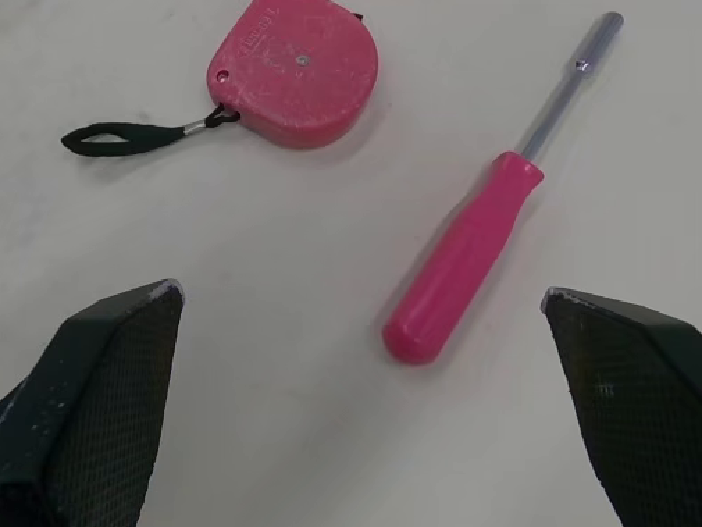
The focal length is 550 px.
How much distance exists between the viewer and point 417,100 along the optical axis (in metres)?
0.219

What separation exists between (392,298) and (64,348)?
0.472 feet

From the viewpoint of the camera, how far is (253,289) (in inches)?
7.61

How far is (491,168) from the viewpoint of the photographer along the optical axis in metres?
0.207

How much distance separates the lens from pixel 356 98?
197 millimetres

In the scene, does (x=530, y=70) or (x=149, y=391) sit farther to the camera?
(x=530, y=70)

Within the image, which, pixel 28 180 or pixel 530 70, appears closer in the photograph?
pixel 28 180

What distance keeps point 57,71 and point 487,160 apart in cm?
16.9

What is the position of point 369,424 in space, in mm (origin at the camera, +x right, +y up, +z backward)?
(6, -56, -189)

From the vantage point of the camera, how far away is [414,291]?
18.9cm

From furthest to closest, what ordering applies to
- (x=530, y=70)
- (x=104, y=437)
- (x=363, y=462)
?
(x=530, y=70)
(x=363, y=462)
(x=104, y=437)

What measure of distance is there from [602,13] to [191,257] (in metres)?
0.205

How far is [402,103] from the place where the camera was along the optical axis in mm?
217

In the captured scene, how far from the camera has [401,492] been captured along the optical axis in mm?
184

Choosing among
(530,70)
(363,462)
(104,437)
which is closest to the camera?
(104,437)

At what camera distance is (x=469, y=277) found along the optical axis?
0.188 m

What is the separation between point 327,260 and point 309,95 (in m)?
0.060

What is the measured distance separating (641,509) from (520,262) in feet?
0.463

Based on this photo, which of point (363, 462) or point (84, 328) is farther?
point (363, 462)

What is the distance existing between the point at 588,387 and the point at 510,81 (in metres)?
0.169

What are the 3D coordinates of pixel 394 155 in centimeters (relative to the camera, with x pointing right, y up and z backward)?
(1.7, 4.2, -21.3)

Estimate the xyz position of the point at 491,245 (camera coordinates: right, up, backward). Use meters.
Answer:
(0.049, 0.006, -0.192)

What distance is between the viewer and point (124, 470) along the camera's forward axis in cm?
7.1
